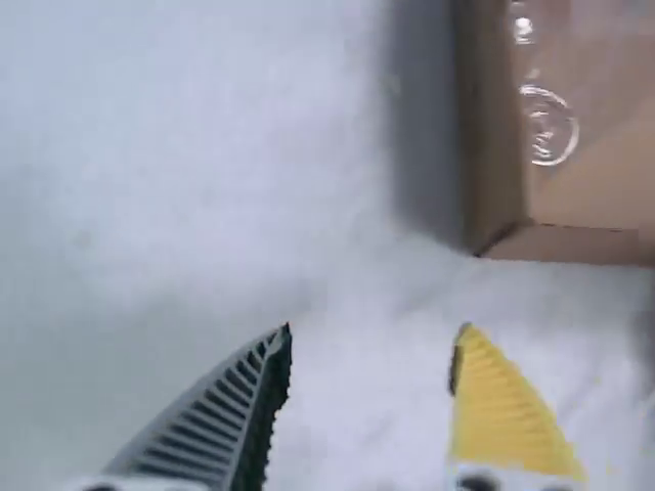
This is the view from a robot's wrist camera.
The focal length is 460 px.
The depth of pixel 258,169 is 196 mm.
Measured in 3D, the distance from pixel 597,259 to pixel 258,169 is 144 mm.
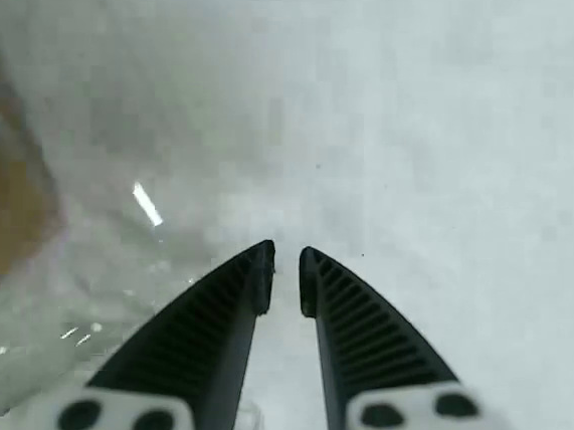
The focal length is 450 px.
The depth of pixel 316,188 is 153 mm.
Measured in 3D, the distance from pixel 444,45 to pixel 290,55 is 44 mm.
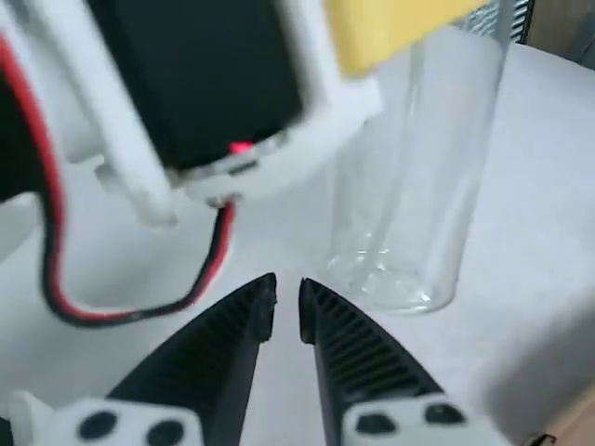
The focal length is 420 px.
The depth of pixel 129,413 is 73 mm.
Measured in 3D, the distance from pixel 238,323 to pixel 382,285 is 179 mm.
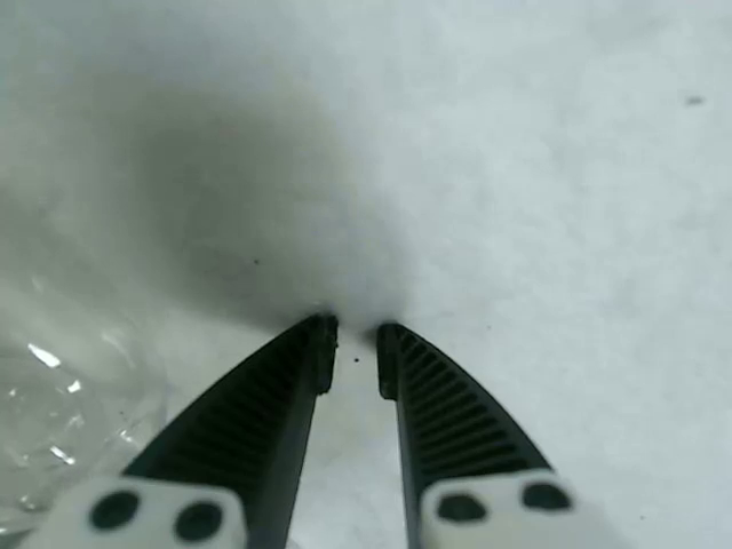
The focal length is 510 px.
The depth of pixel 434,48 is 93 mm.
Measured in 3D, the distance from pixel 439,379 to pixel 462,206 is 37 mm.
